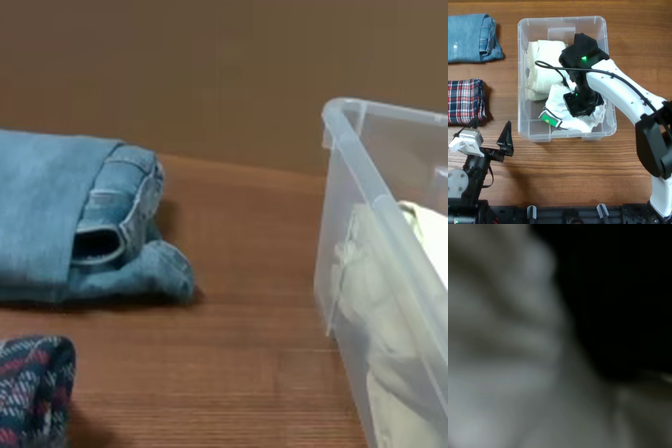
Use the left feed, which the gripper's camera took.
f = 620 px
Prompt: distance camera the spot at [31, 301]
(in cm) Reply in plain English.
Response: The spot at [31, 301] sits 39.4 centimeters from the camera.

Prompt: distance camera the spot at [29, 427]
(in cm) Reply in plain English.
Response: The spot at [29, 427] sits 25.0 centimeters from the camera.

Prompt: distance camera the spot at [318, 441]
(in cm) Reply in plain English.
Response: The spot at [318, 441] sits 31.6 centimeters from the camera.

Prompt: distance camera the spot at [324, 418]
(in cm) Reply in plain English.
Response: The spot at [324, 418] sits 33.0 centimeters from the camera.

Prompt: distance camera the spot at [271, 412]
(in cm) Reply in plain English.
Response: The spot at [271, 412] sits 33.2 centimeters from the camera.

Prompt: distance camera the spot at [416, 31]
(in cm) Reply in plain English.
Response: The spot at [416, 31] sits 54.0 centimeters from the camera.

